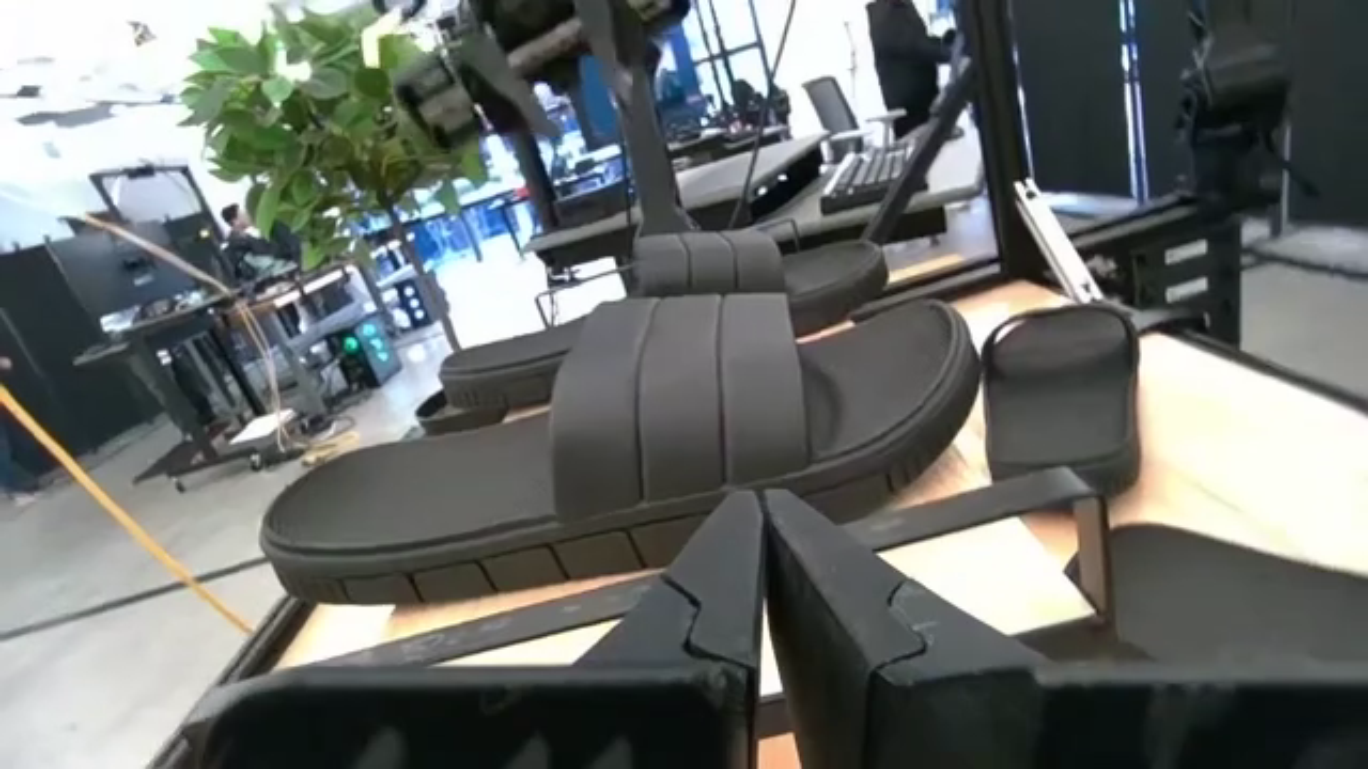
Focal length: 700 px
object width the wide ribbed strap seen at (676,402)	7.2 cm
the wide ribbed strap seen at (676,402) camera depth	19.4 cm
